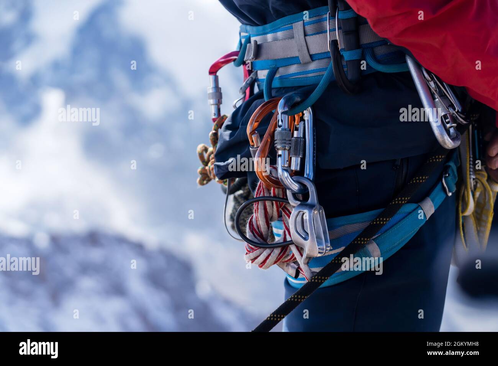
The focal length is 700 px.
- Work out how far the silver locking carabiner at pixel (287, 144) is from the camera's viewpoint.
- 70.9 cm
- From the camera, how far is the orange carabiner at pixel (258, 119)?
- 72.4 cm
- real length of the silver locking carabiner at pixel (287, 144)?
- 10.2 cm
